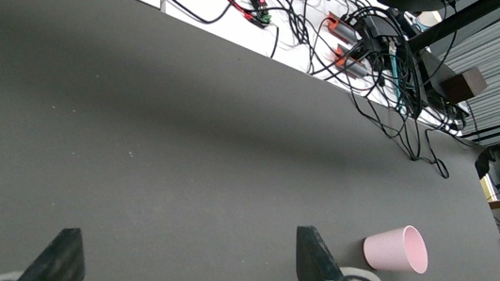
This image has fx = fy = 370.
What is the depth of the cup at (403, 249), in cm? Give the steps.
Actual span ≈ 10.6 cm
Edges: (363, 249), (426, 249)
Apparent span = 426 − 363 = 63 px
Depth = focal length × actual span / apparent span = 370 × 10.6 / 63 = 62.3 cm
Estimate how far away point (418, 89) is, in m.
0.990
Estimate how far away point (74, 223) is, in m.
0.387
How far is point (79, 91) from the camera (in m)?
0.448
